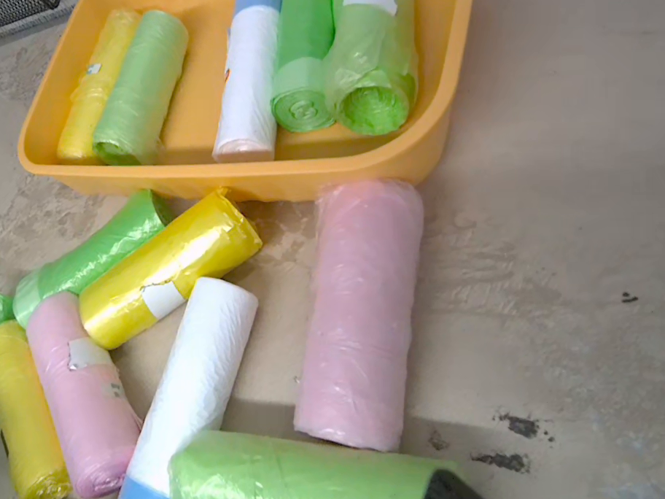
**Question:** What's the z-distance of point (394,122) from the camera in cm? Reply in plain English.
**Answer:** I'd say 35.0 centimeters.

**Question:** Depth to point (308,213), please. Report lengths in cm. Reply in plain English.
**Answer:** It's roughly 35.6 centimeters from the lens.

**Question:** Taking depth into account, what's the distance between point (192,452) and point (478,397) in cm? Reply in plain English.
**Answer:** 15.0 centimeters or so.

**Question:** dist point (394,122) to point (407,304) in cm? Reply in plain English.
**Answer:** roughly 12.3 centimeters

**Question:** Is the separation between point (131,474) and the camera under 52 centimeters?
**Answer:** yep

**Question:** What is the Euclidean distance between point (308,213) and point (614,322) in cm? Reply in plain English.
**Answer:** That's roughly 17.0 centimeters.

**Question:** i need the depth for point (192,452)
Report lengths in cm. Reply in plain English.
**Answer:** Around 25.8 centimeters.

